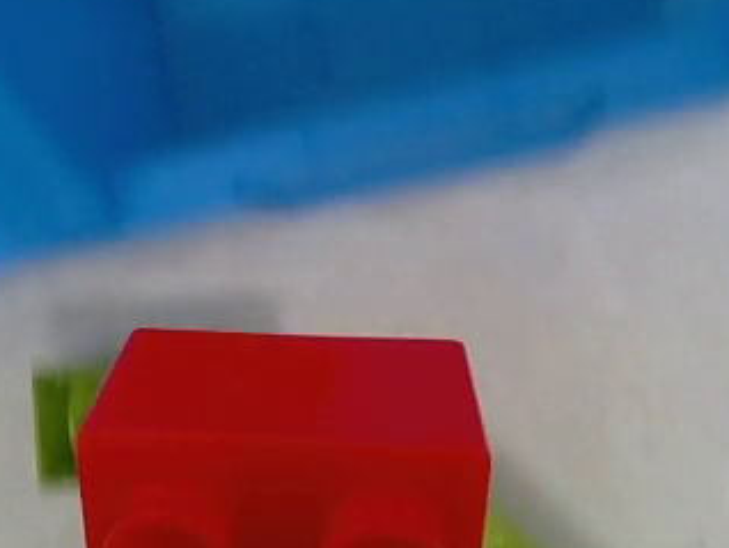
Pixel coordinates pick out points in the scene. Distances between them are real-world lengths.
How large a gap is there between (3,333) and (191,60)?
0.315 feet

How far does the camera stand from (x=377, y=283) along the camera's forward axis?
0.237 m

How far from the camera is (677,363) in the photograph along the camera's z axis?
0.227 metres

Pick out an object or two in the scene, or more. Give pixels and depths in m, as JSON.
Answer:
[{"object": "red brick", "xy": [285, 530], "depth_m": 0.071}]

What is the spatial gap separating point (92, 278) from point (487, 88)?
129mm

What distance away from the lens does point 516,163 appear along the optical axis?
23.1cm

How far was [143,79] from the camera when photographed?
0.718 feet

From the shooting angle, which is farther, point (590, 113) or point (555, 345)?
point (555, 345)

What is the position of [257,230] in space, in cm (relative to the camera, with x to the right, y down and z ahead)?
(-2.9, -1.2, 24.1)

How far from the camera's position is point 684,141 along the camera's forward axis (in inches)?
8.87

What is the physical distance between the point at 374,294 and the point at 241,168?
0.066 metres

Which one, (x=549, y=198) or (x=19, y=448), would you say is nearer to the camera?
(x=549, y=198)

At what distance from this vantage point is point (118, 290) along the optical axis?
24.8cm

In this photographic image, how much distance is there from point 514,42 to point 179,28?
88 mm

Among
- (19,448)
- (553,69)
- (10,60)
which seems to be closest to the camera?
(10,60)

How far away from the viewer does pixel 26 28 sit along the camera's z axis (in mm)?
162

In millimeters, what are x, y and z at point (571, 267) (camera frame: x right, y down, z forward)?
(51, -2, 230)

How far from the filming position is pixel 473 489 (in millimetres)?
70
